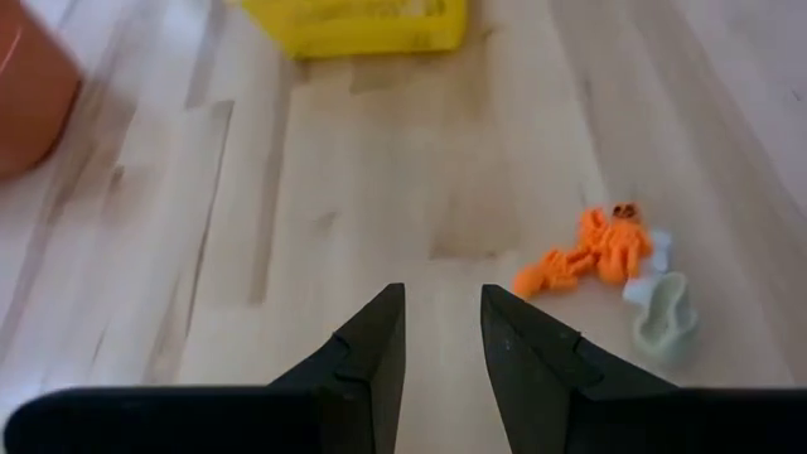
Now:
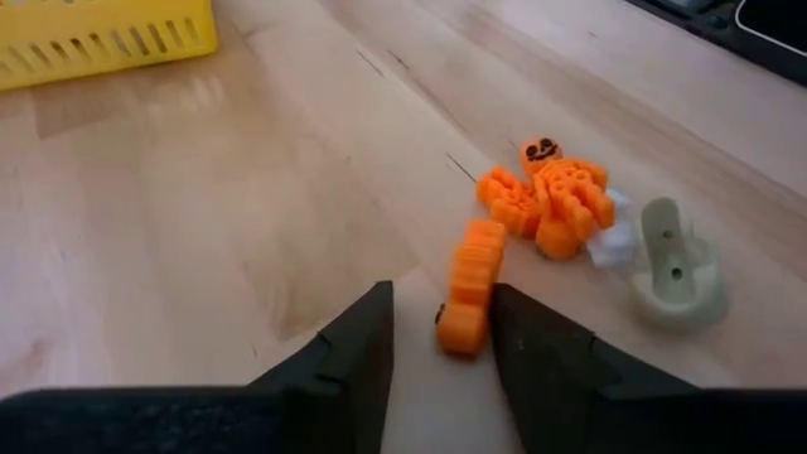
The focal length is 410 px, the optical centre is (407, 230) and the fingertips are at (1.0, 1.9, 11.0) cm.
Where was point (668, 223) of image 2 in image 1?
[668, 296]
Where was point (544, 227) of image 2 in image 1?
[600, 261]
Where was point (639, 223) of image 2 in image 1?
[657, 287]
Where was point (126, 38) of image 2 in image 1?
[407, 33]
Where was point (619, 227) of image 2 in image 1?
[642, 283]
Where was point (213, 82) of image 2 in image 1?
[451, 73]
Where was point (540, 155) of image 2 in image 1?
[620, 215]
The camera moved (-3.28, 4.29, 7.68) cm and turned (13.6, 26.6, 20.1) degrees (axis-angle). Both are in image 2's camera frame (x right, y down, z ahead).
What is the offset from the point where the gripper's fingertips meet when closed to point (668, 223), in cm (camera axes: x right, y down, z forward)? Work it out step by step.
Same point in image 1: (668, 296)
Lens distortion: small
Corrected for the turn = (668, 296) rotated by (-13.6, -26.6, -20.1) degrees = (478, 327)
Parallax in x = 478 - 668 = -190 px
Pixels from centre = 478 - 407 = 71 px
Depth = (focal length * move right - pixels from centre * move ahead) / parallax = (410 * (-3.28) - 71 * 7.68) / (-190) = (-1344.8 - 545.28) / (-190) = -1890.08 / (-190) = 9.9 cm
Right of the camera = (x - centre x) * depth / focal length = (668 - 407) * 9.9 / 410 = 6.3 cm
Down from the camera = (y - centre y) * depth / focal length = (223 - 230) * 9.9 / 410 = -0.2 cm
From the fingertips = (right, down, depth) - fingertips = (6.3, -0.2, 9.9) - (1.0, 1.9, 11.0) = (5.3, -2.1, -1.1) cm
Is that point where the fingertips would close? no
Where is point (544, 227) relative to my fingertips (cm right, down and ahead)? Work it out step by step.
Same point in image 1: (600, 261)
Lens distortion: small
Corrected for the turn = (600, 261) rotated by (-13.6, -26.6, -20.1) degrees = (418, 321)
Parallax in x = 418 - 544 = -126 px
Pixels from centre = 418 - 407 = 11 px
Depth = (focal length * move right - pixels from centre * move ahead) / parallax = (410 * (-3.28) - 11 * 7.68) / (-126) = (-1344.8 - 84.48) / (-126) = -1429.28 / (-126) = 11.3 cm
Right of the camera = (x - centre x) * depth / focal length = (544 - 407) * 11.3 / 410 = 3.8 cm
Down from the camera = (y - centre y) * depth / focal length = (227 - 230) * 11.3 / 410 = -0.1 cm
From the fingertips = (right, down, depth) - fingertips = (3.8, -0.1, 11.3) - (1.0, 1.9, 11.0) = (2.8, -2.0, 0.3) cm
Is that point where the fingertips would close? maybe
